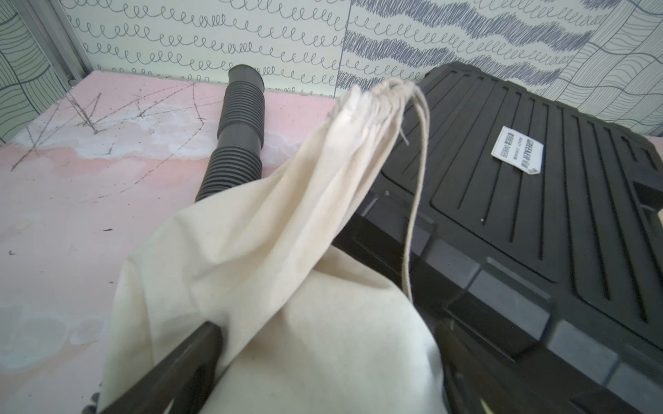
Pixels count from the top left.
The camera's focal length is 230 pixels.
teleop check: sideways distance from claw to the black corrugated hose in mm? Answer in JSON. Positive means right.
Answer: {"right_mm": -82}
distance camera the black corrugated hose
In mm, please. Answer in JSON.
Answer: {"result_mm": 221}
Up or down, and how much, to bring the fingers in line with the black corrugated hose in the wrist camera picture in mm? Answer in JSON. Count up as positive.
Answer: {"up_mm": 43}
